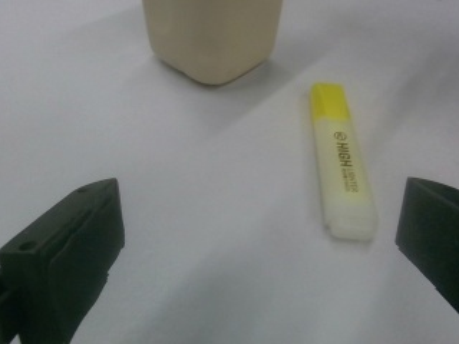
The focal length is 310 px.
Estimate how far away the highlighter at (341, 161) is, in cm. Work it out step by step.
Physical size ≈ 2.3 cm
Opposite edges: (317, 165), (360, 159)
Size in the image = sqrt((360 - 317)^2 + (165 - 159)^2) = 43 px
Depth = focal length * physical size / size in the image = 310 * 2.3 / 43 = 16.6 cm
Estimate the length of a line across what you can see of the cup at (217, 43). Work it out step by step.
Physical size ≈ 9.3 cm
Opposite edges: (151, 43), (274, 43)
Size in the image = 274 - 151 = 123 px
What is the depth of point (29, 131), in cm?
19.4
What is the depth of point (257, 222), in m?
0.161
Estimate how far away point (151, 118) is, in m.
0.207
